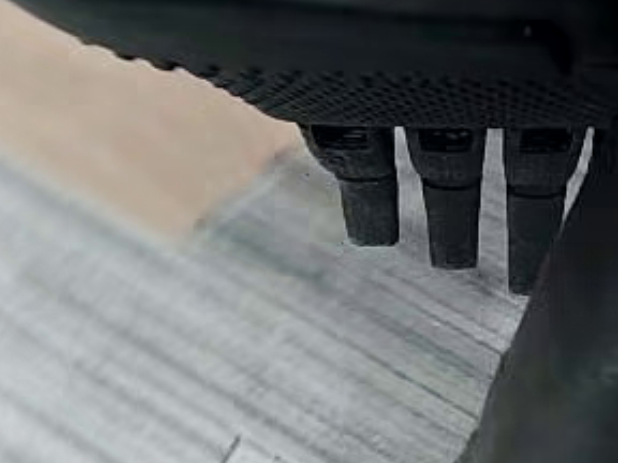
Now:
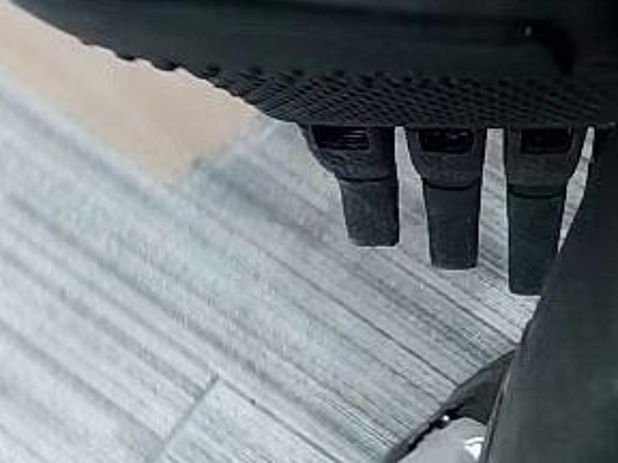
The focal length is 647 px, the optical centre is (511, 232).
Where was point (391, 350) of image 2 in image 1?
[412, 392]
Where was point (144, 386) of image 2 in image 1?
[169, 453]
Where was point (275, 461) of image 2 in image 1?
out of view
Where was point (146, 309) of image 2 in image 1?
[165, 375]
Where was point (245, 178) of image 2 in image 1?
[251, 233]
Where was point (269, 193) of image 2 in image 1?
[276, 246]
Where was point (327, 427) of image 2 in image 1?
out of view
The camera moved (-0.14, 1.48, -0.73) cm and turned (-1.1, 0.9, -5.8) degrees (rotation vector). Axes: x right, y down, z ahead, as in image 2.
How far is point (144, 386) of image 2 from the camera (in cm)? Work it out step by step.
Same point in image 1: (169, 453)
Lens distortion: small
With the camera's turn undone = (169, 453) rotated by (1.1, -0.9, 5.8) degrees = (138, 405)
Parallax in y = 405 - 386 = 19 px
Pixels from centre = 405 - 232 = 173 px
Depth = (focal length × move down - pixels from centre × move ahead) / parallax = (647 × 1.48 - 173 × (-0.73)) / 19 = (957.56 - (-126.29)) / 19 = 1083.85 / 19 = 57.0 cm
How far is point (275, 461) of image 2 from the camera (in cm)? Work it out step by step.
Same point in image 1: out of view, so can't triangulate
Depth ≈ 55.8 cm
